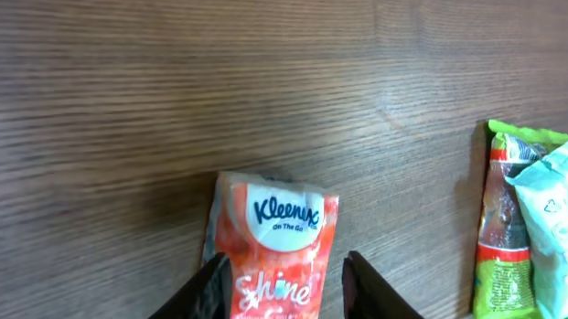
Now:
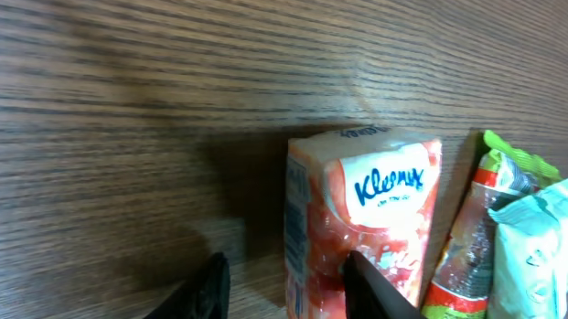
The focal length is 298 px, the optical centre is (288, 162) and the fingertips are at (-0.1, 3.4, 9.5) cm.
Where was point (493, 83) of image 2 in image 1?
[485, 85]
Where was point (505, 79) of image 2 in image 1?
[494, 79]
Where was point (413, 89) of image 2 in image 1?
[425, 106]
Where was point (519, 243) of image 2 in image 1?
[534, 197]
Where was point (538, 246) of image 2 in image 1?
[550, 196]
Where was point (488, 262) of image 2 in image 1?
[519, 219]
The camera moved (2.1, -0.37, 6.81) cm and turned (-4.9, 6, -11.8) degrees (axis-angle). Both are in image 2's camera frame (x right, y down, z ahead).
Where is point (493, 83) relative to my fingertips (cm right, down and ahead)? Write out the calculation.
Same point in image 1: (485, 85)
Lens distortion: small
Without the rotation = (485, 85) rotated by (4.9, -6, 11.8) degrees = (460, 101)
Shift in x = 460 - 493 = -33 px
Pixels from centre = 460 - 288 = 172 px
Depth = (focal length * move right - pixels from centre * move ahead) / shift = (298 * 2.1 - 172 * 6.81) / (-33) = (625.8 - 1171.32) / (-33) = -545.52 / (-33) = 16.5 cm
Right of the camera: about 11.5 cm
Down from the camera: about -4.4 cm
Offset = (right, down, depth) - fingertips = (11.5, -4.4, 16.5) - (-0.1, 3.4, 9.5) = (11.6, -7.8, 7.0) cm
Between the fingers? no
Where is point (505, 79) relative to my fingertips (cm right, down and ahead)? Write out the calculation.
Same point in image 1: (494, 79)
Lens distortion: small
Without the rotation = (494, 79) rotated by (4.9, -6, 11.8) degrees = (469, 97)
Shift in x = 469 - 505 = -36 px
Pixels from centre = 469 - 288 = 181 px
Depth = (focal length * move right - pixels from centre * move ahead) / shift = (298 * 2.1 - 181 * 6.81) / (-36) = (625.8 - 1232.61) / (-36) = -606.81 / (-36) = 16.9 cm
Right of the camera: about 12.5 cm
Down from the camera: about -4.8 cm
Offset = (right, down, depth) - fingertips = (12.5, -4.8, 16.9) - (-0.1, 3.4, 9.5) = (12.6, -8.2, 7.4) cm
Between the fingers? no
